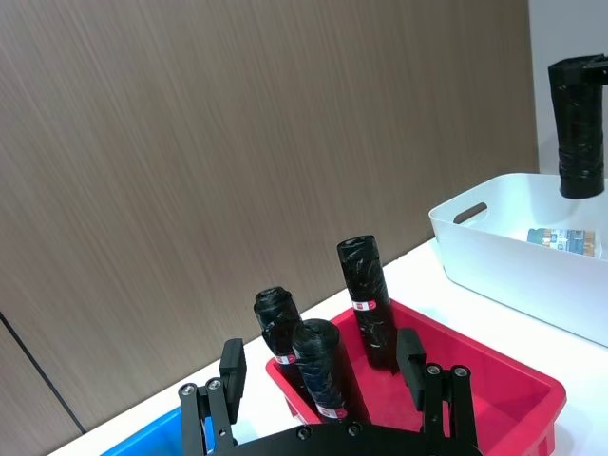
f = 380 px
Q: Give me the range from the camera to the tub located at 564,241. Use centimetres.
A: 52.6 cm.
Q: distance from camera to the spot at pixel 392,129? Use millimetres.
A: 655 mm.
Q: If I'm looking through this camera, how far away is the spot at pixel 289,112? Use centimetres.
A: 56.4 cm.
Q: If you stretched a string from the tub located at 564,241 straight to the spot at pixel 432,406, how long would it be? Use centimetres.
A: 49.7 cm.
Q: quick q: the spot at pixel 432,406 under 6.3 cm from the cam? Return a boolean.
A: False
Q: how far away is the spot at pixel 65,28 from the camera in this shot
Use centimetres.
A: 42.5 cm.
